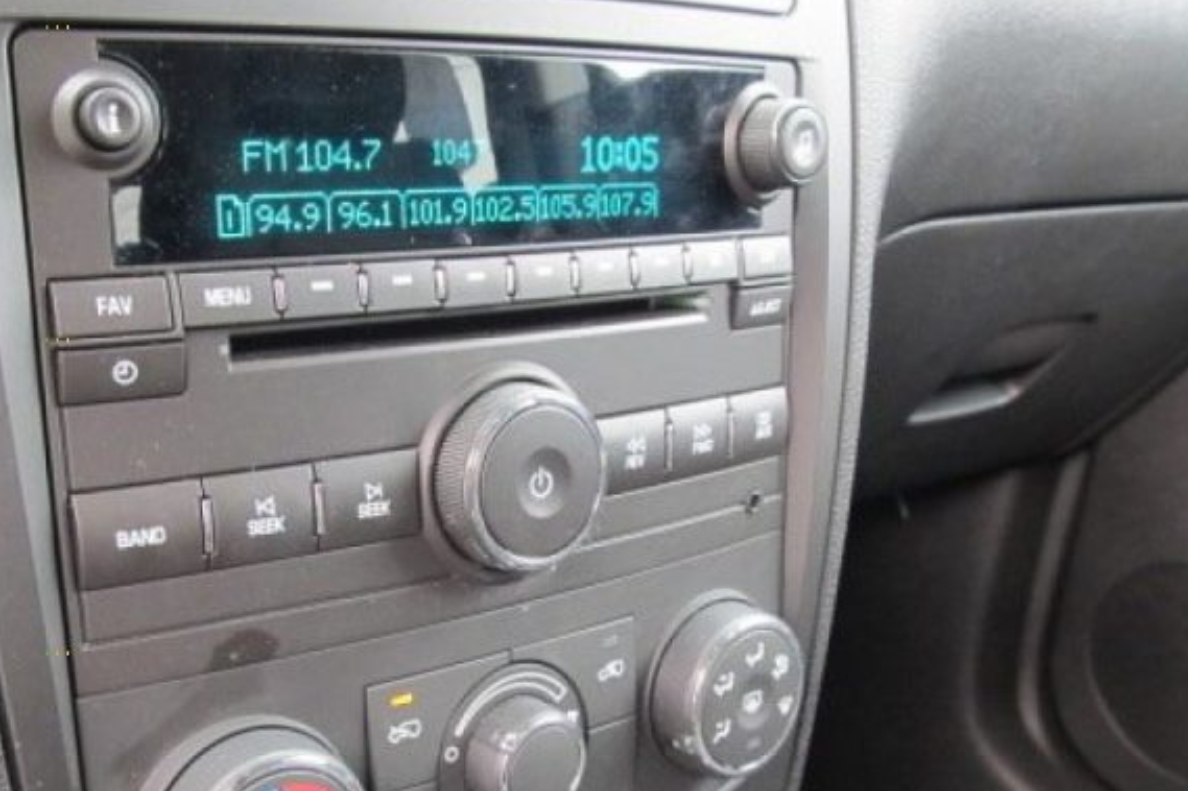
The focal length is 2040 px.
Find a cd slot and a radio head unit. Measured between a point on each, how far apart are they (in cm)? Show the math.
Cd slot: at (458, 328), depth: about 48.7 cm
Radio head unit: at (391, 149), depth: about 46.5 cm
Difference in the image plane: about 4.2 cm
Depth difference = 48.7 - 46.5 = 2.2 cm
Straight-line distance = sqrt(difference in the image plane^2 + depth difference^2) = sqrt(4.2^2 + 2.2^2) = 4.7 cm
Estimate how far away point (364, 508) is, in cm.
47.4
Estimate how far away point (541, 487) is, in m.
0.480
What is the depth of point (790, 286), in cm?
56.0
